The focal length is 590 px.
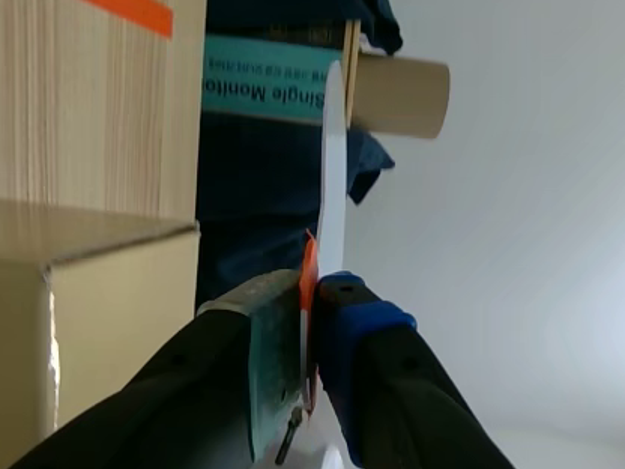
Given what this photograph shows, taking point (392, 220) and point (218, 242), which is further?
point (392, 220)

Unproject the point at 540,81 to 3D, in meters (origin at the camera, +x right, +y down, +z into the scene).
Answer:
(0.409, -0.275, 1.043)

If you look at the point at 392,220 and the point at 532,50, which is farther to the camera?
the point at 392,220

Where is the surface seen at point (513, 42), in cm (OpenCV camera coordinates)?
(34.4, -32.9, 100.3)

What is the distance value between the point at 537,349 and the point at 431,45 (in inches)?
42.48

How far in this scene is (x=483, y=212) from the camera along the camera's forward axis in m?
1.33

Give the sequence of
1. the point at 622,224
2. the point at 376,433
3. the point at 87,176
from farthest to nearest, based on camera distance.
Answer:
the point at 622,224 → the point at 87,176 → the point at 376,433

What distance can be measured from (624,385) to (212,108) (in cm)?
173.8

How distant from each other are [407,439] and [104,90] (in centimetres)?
32.9

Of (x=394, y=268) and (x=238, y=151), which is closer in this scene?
(x=238, y=151)

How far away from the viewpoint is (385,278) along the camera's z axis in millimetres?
1633

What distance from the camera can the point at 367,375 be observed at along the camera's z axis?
0.311ft

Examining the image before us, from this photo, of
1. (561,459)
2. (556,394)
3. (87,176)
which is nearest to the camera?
(87,176)

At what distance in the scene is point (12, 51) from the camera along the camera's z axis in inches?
11.06

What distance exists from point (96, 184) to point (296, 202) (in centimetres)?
23.1

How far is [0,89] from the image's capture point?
10.90 inches

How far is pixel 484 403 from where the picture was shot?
211.5 centimetres

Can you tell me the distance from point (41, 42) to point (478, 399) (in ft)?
6.77

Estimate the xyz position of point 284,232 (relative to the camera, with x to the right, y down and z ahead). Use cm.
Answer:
(-2.7, -0.2, 59.2)

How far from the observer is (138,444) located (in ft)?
0.23

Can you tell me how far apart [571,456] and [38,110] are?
2.41m

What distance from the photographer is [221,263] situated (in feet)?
2.03

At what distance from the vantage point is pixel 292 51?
1.805 feet
